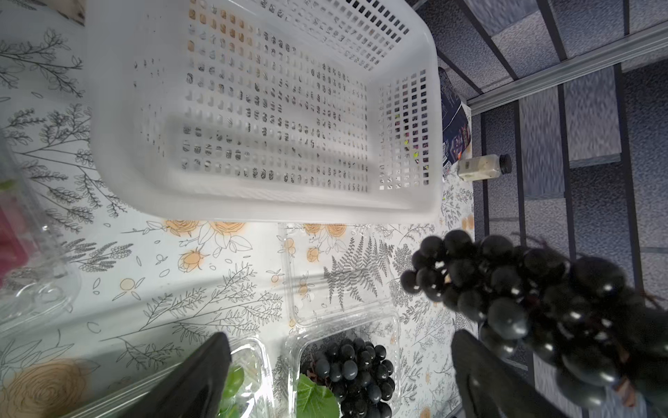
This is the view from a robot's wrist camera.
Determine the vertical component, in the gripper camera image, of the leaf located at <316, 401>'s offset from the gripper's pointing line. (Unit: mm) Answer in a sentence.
The TCP, moving up or down in the tool frame to center on the leaf located at <316, 401>, needs to go 227 mm down.

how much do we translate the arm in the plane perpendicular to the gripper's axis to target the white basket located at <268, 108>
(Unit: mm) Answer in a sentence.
Along its own axes, the gripper should go toward the white basket located at <268, 108> by 79 mm left and 62 mm up.

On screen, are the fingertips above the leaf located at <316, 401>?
Yes.

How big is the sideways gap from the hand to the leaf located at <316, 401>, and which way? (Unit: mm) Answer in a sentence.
The off-center distance of the leaf located at <316, 401> from the gripper centerline is 25 mm left.

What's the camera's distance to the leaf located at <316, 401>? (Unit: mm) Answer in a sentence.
In camera coordinates, the leaf located at <316, 401> has a depth of 276 mm.

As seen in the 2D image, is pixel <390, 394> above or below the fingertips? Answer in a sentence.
In the 2D image, pixel <390, 394> is below the fingertips.

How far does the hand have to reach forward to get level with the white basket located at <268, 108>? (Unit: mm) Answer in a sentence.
Along the gripper's pointing direction, the white basket located at <268, 108> lies ahead of the fingertips by 224 mm.

